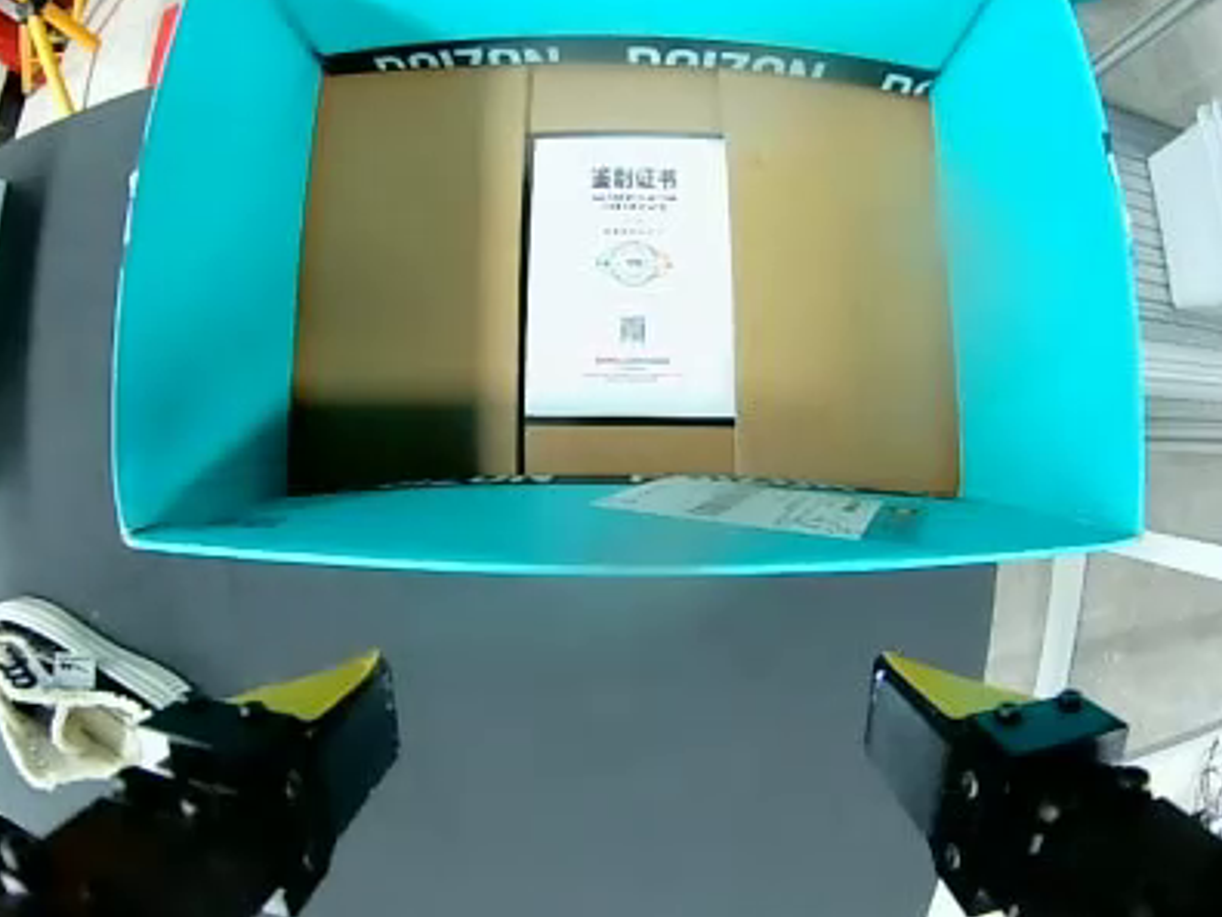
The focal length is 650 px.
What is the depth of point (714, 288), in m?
0.347
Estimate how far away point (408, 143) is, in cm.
34.0
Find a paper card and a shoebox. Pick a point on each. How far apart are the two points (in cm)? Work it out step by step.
Paper card: pixel (627, 294), depth ≈ 34.7 cm
Shoebox: pixel (470, 347), depth ≈ 34.6 cm
Difference in the image plane ≈ 9.1 cm
Depth difference = 34.7 - 34.6 = 0.1 cm
Distance = sqrt(difference in the image plane^2 + depth difference^2) = sqrt(9.1^2 + 0.1^2) = 9.1 cm
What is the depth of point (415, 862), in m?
0.352
